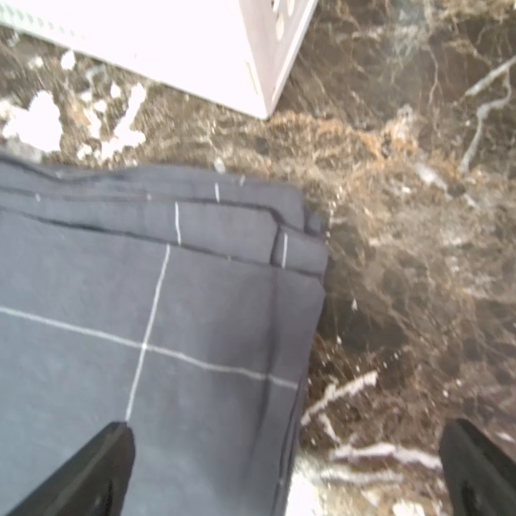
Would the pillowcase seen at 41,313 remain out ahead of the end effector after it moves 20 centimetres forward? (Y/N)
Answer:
N
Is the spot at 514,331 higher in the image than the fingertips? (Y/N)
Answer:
Y
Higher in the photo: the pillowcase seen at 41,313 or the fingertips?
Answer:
the pillowcase seen at 41,313
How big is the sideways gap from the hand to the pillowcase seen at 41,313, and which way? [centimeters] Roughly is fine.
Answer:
12 centimetres left
